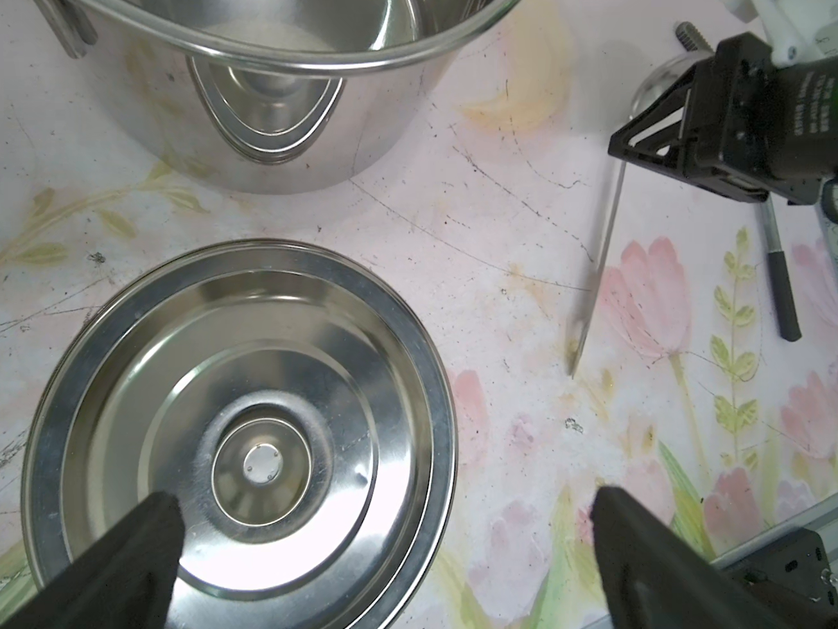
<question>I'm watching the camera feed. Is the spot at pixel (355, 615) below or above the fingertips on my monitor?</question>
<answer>below</answer>
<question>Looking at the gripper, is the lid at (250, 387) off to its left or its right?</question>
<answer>left</answer>
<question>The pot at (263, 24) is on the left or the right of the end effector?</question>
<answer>left</answer>
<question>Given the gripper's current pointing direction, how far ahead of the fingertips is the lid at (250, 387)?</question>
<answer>~5.8in</answer>
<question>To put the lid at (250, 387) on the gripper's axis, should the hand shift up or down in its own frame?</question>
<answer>down</answer>
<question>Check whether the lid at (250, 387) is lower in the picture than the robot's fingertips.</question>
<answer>no</answer>
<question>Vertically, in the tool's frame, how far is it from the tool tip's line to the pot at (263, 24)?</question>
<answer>up: 3.8in</answer>
